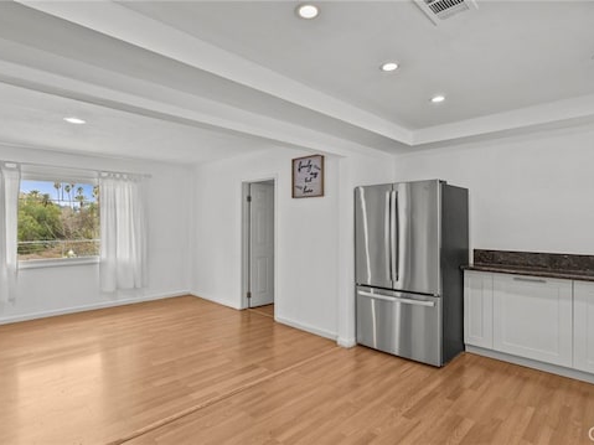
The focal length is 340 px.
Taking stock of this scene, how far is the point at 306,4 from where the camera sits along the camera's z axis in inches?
66.8

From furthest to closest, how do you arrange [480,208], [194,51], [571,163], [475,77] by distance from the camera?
[480,208]
[571,163]
[475,77]
[194,51]

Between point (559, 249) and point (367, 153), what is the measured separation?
2194 mm

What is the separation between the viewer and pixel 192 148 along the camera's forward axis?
4839mm

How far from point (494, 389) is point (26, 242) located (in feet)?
19.6

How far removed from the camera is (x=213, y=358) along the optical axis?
3498 millimetres

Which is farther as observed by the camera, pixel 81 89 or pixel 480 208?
pixel 480 208

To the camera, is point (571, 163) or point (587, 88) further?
point (571, 163)

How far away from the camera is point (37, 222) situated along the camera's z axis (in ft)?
16.5

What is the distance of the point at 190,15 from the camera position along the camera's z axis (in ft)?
5.88

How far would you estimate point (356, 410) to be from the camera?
2.51m

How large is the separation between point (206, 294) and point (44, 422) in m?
3.78

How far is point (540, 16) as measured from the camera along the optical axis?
1.80 metres

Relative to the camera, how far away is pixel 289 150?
4611 mm

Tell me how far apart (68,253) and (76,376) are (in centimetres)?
284

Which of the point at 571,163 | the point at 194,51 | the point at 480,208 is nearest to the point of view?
the point at 194,51

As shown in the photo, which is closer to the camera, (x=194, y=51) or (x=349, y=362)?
(x=194, y=51)

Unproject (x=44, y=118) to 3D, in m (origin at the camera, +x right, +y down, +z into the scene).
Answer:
(-2.56, -1.05, 3.48)

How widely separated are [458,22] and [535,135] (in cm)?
218

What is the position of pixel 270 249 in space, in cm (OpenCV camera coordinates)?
(-44, 46, 581)

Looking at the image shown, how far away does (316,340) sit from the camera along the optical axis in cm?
406

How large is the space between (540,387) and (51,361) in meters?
4.51

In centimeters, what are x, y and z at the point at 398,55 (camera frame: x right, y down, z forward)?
(66, -109, 221)
